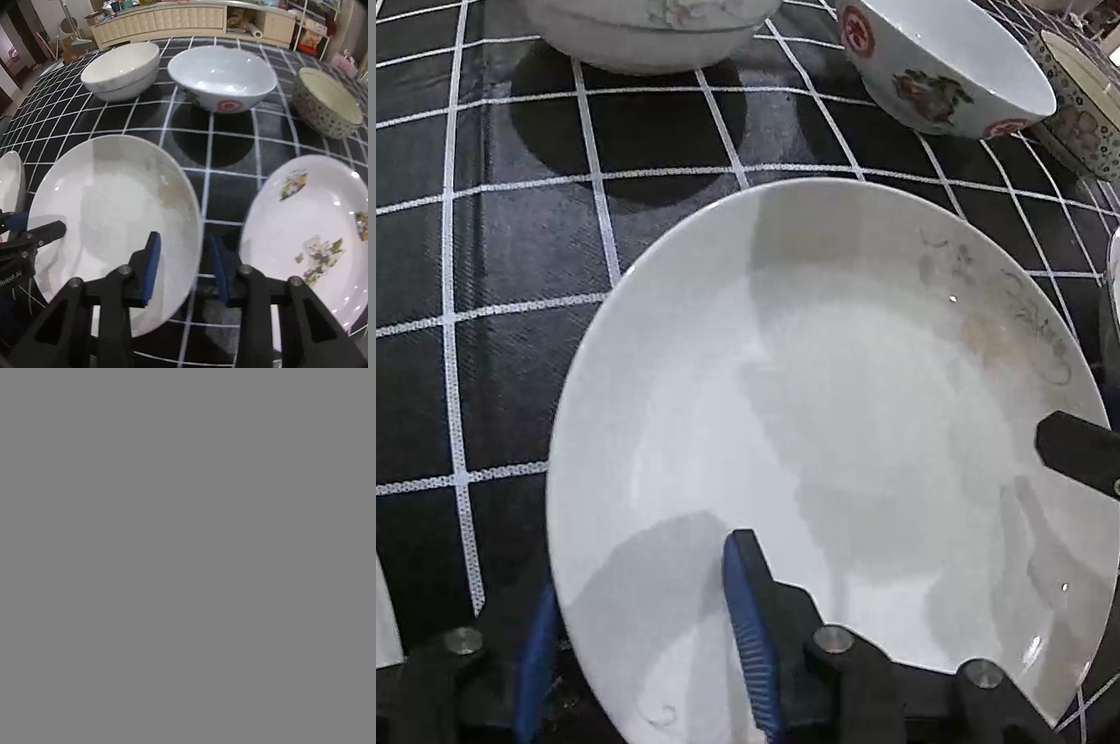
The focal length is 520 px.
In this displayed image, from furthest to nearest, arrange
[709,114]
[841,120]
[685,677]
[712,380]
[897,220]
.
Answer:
1. [841,120]
2. [709,114]
3. [897,220]
4. [712,380]
5. [685,677]

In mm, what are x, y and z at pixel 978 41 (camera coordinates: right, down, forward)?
(134, -176, 215)

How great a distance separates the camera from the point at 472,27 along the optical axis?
173 millimetres

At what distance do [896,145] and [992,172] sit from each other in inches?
2.47

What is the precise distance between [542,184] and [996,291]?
155 millimetres

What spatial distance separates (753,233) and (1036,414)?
0.379ft

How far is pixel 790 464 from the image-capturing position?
13.5 centimetres

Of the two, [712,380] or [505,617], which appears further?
[712,380]

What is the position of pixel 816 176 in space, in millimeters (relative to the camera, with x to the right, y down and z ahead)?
(28, -75, 187)

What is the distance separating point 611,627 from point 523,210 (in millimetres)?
125

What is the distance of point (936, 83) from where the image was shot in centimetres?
16.9

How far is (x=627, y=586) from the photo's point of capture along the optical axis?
0.099m

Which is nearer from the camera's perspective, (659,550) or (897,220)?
(659,550)

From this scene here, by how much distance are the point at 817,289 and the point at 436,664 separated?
133 millimetres

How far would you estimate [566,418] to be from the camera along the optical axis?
0.319 feet

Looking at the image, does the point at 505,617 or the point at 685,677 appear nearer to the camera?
the point at 505,617

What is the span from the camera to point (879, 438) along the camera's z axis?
14.7 centimetres

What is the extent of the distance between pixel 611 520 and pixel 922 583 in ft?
0.307

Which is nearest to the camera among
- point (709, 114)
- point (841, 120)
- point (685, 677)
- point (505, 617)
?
point (505, 617)

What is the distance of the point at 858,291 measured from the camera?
0.157 metres

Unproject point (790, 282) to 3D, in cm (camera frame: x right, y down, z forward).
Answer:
(1.3, -2.6, 14.6)

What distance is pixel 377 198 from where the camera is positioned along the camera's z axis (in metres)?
0.133

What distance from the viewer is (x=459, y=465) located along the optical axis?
4.56 inches
